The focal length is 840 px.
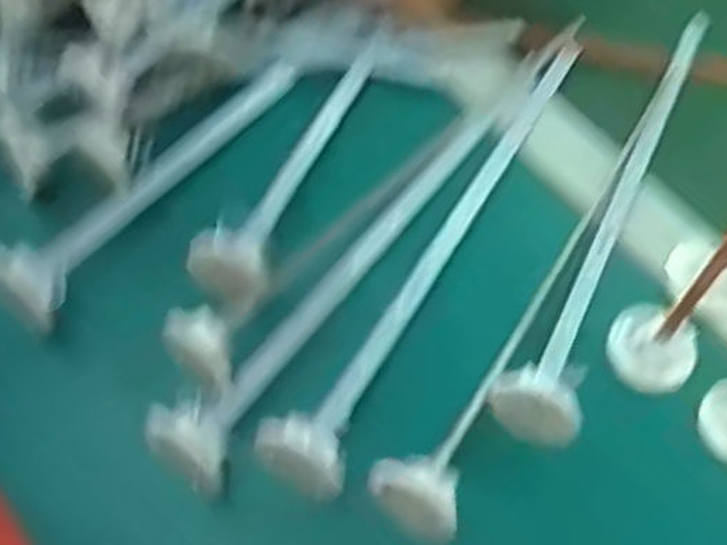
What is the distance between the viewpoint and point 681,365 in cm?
38.0

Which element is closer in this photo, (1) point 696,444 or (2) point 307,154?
(1) point 696,444

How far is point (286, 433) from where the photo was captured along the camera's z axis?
340 mm

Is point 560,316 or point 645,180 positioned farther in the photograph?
point 645,180

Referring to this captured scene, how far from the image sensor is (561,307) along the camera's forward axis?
0.39 metres

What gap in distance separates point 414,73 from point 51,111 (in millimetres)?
196

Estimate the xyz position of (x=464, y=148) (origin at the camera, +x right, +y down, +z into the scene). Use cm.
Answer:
(5.2, -6.4, 43.7)

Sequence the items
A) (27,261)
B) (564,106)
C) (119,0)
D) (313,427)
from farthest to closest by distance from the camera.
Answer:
(564,106)
(119,0)
(27,261)
(313,427)

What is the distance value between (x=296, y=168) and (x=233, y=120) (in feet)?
0.16

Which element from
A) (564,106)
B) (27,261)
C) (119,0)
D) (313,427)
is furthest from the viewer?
(564,106)

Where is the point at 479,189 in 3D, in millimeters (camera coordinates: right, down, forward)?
(59, -42, 431)

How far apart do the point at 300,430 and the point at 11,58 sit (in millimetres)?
258

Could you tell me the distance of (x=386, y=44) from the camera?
1.561 ft

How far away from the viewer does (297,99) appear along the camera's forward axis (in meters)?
0.46

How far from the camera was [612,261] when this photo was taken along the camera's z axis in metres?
0.41

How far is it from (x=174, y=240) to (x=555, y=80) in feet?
0.76

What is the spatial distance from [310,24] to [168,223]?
0.479 feet

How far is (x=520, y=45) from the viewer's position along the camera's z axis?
1.555 ft

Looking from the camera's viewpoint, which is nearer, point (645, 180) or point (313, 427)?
point (313, 427)

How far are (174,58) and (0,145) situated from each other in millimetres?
98

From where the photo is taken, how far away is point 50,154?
0.42 metres

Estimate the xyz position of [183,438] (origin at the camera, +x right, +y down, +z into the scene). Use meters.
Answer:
(-0.073, 0.067, 0.339)

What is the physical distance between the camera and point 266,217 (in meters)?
0.40
